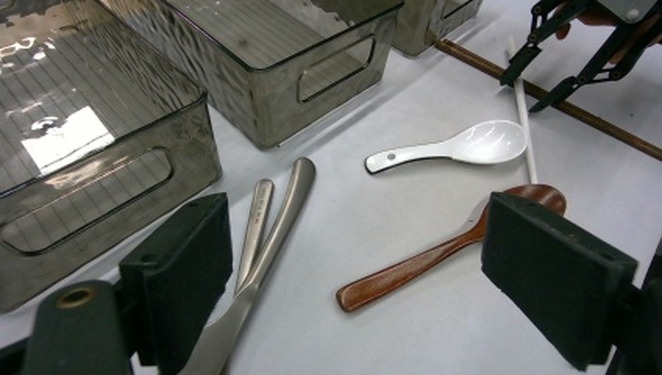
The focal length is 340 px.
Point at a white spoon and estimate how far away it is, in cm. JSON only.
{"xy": [469, 144], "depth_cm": 27.7}
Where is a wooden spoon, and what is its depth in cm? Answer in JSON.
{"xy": [422, 261], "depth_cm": 22.4}
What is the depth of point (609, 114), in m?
0.336
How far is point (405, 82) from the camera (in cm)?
33.6
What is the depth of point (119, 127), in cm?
26.7
